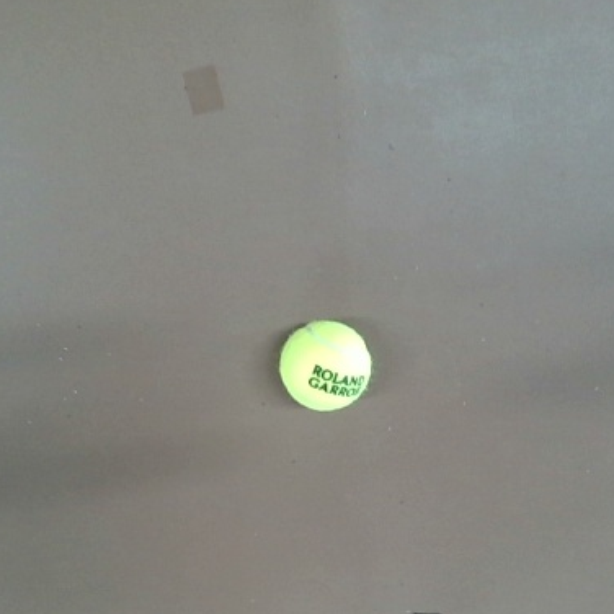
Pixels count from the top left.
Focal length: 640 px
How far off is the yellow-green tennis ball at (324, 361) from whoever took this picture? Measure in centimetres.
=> 45.2
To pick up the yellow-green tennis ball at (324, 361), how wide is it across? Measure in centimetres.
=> 6.6
